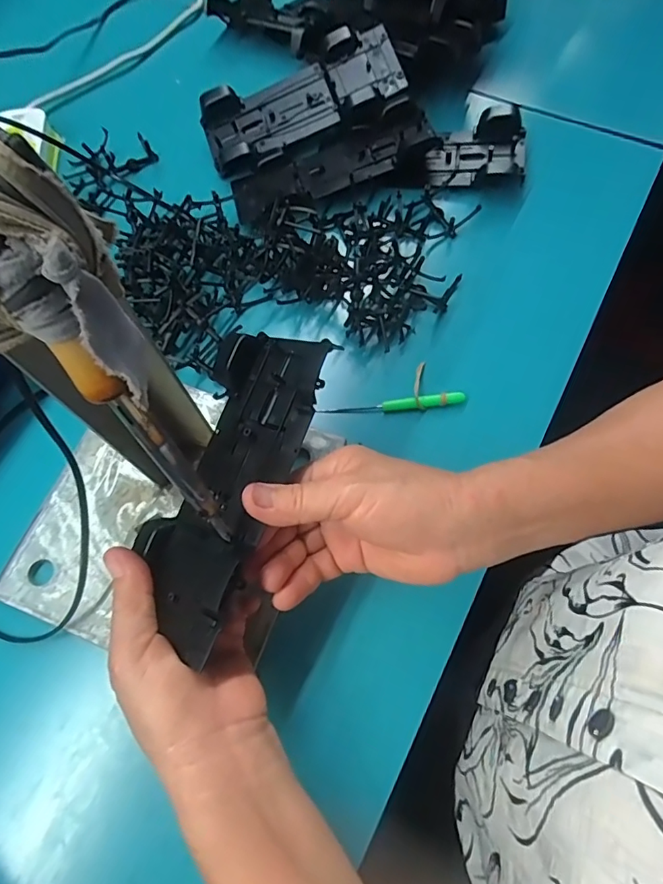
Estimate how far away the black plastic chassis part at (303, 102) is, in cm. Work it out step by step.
Edges: (207, 141), (395, 52)
True size ≈ 19.7 cm
Apparent size = √((395 - 207)² + (141 - 52)²) = 208 px
Focal length ≈ 500 px
Depth = focal length · true size / apparent size = 500 · 19.7 / 208 = 47.4 cm
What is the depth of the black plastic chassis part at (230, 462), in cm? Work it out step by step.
Edges: (326, 339), (183, 663)
True size ≈ 20.4 cm
Apparent size = √((326 - 183)² + (663 - 339)²) = 354 px
Depth = focal length · true size / apparent size = 500 · 20.4 / 354 = 28.8 cm
